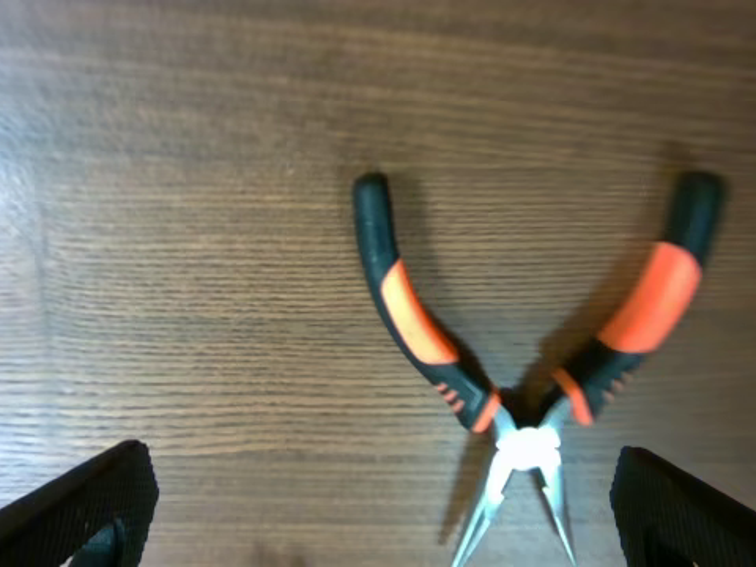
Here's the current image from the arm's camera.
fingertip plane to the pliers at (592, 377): 6.9 cm.
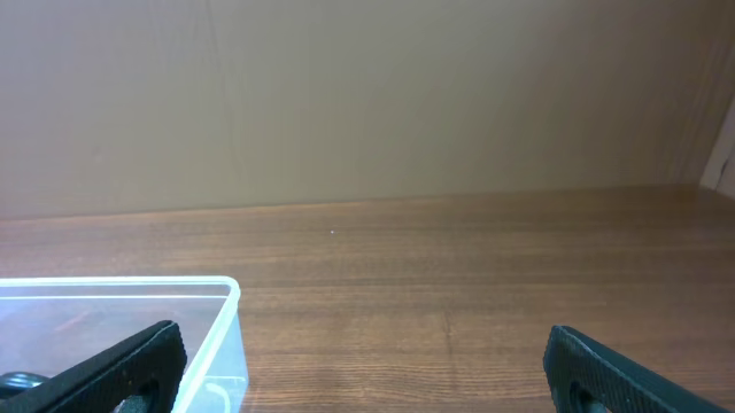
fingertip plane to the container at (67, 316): 17.0 cm.
